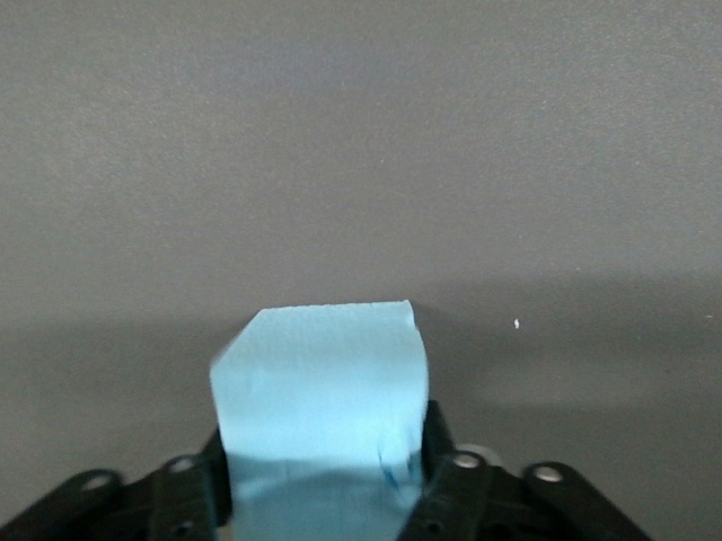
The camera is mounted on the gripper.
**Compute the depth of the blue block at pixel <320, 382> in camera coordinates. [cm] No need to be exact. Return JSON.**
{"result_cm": 12}

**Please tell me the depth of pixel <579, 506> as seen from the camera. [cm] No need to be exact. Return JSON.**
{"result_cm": 9}

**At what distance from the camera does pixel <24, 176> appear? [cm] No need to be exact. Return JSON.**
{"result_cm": 17}

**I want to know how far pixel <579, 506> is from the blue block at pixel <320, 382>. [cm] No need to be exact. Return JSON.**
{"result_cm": 7}

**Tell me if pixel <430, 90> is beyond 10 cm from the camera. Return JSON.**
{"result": true}

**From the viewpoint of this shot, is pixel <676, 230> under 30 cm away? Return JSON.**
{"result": true}

